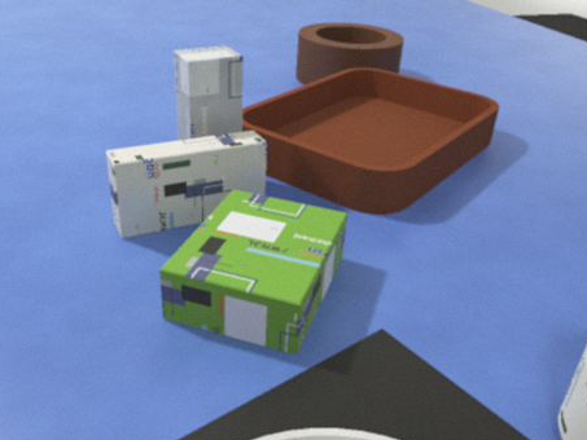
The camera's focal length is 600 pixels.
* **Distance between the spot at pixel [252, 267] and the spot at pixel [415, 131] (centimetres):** 28.7
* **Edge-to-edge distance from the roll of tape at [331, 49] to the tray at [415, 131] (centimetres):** 1.4
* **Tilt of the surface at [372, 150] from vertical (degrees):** 90
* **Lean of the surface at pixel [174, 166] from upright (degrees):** 0
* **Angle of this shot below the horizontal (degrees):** 31
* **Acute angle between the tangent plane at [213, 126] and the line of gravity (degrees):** 0
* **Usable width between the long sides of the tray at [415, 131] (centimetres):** 14.0
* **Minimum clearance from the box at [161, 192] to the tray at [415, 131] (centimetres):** 3.3
